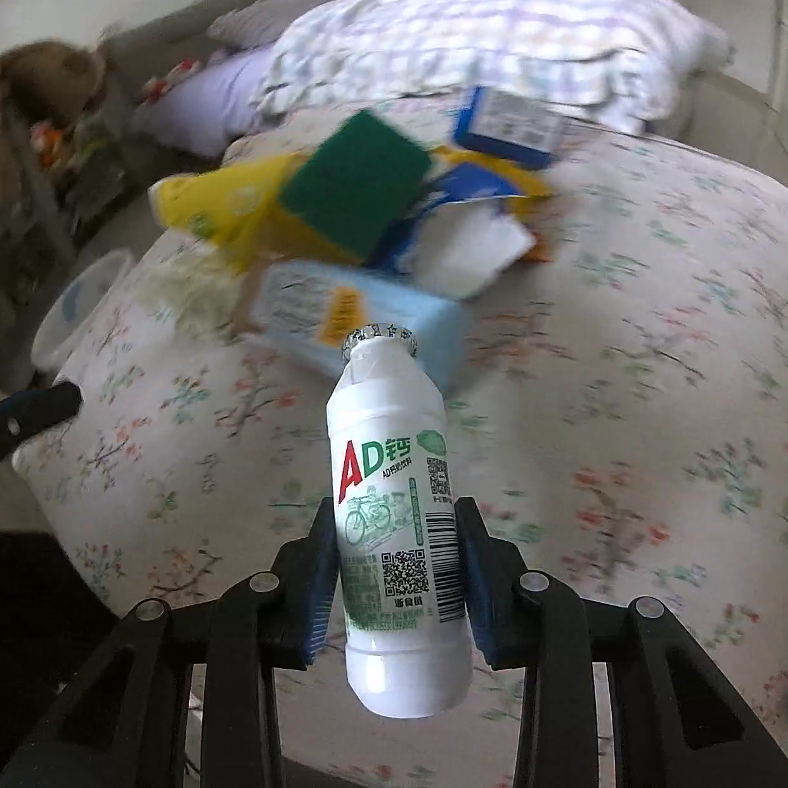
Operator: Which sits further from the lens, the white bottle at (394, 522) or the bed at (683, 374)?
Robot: The bed, I'd say.
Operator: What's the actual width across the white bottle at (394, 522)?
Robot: I'd put it at 1.2 inches.
